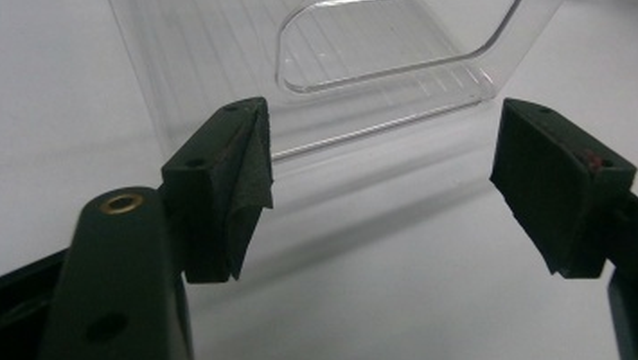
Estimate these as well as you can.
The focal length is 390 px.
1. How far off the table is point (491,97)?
Its height is 0.0 centimeters.
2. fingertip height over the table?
I'd estimate 4.8 centimeters.
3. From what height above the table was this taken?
The camera is at 13.0 centimeters.
